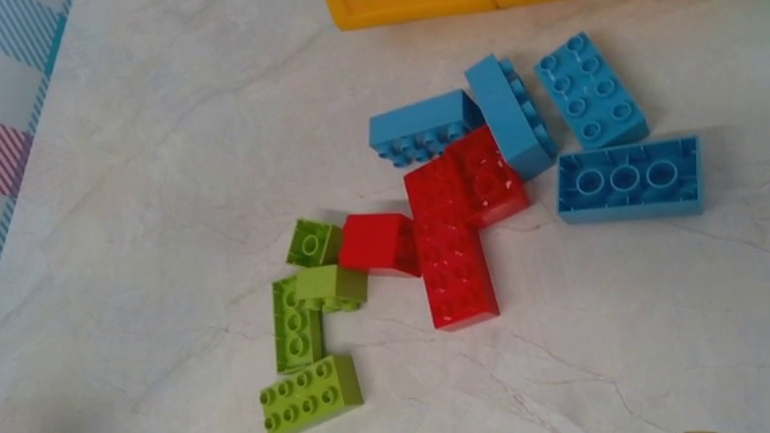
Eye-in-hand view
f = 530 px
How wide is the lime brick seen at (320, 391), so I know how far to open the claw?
3.3 cm
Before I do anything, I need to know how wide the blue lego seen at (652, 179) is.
3.4 cm
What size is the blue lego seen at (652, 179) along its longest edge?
6.3 cm
